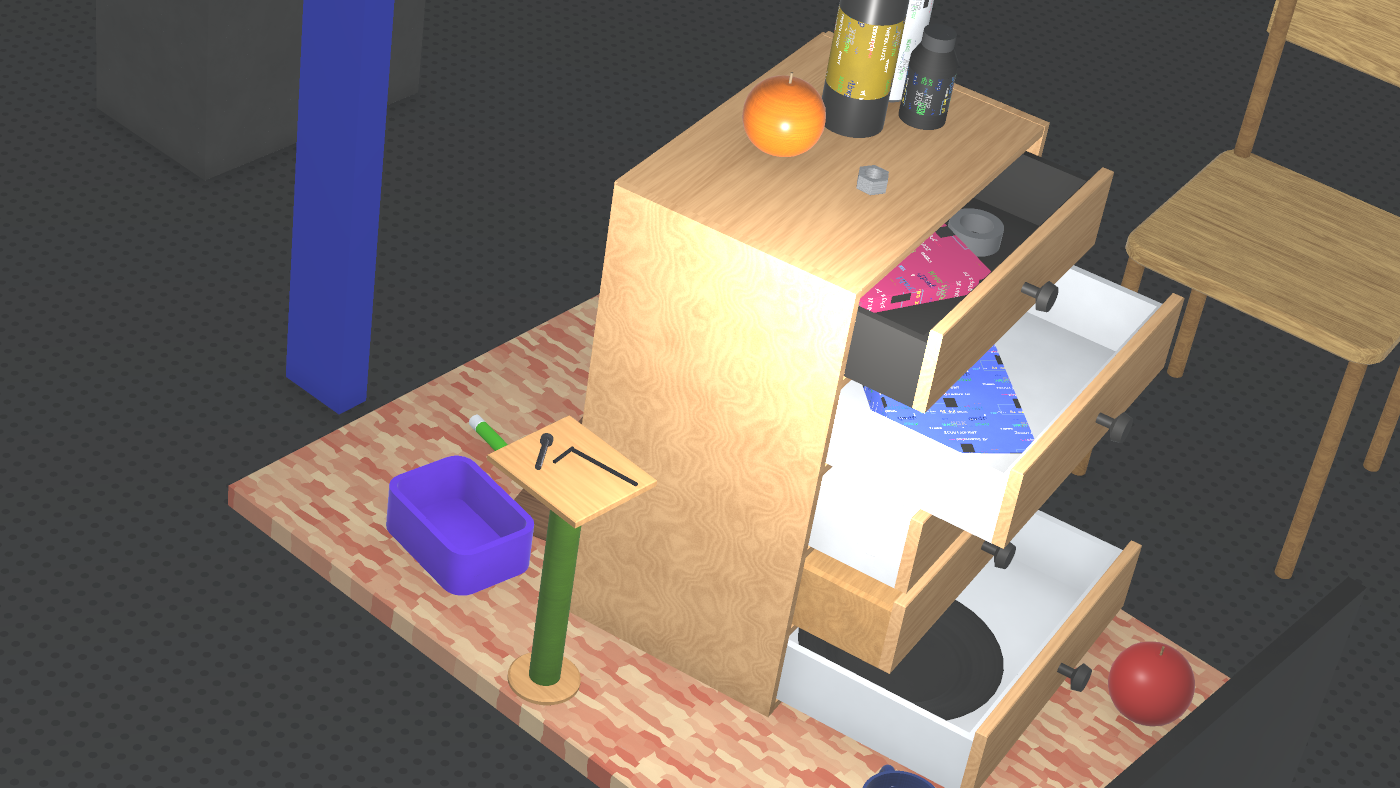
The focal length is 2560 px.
Operator: Depth check: which is nearer the camera, the surface at column 275, row 199 or the nut at column 872, row 180? Reply in plain English.
Robot: Of the surface at column 275, row 199 and the nut at column 872, row 180, nearest the camera position is the nut at column 872, row 180.
Operator: Quick check: how far is the bottle at column 930, row 79 from the hex key at column 596, row 463 (meters)? Reply in plain English.
Robot: In the real scene, the bottle at column 930, row 79 and the hex key at column 596, row 463 are separated by 0.46 m, point to point.
Operator: How far is the bolt at column 545, row 444 away from the surface at column 666, row 590 (meters)? Reply in plain English.
Robot: Measured point to point, the bolt at column 545, row 444 and the surface at column 666, row 590 are 0.22 m apart.
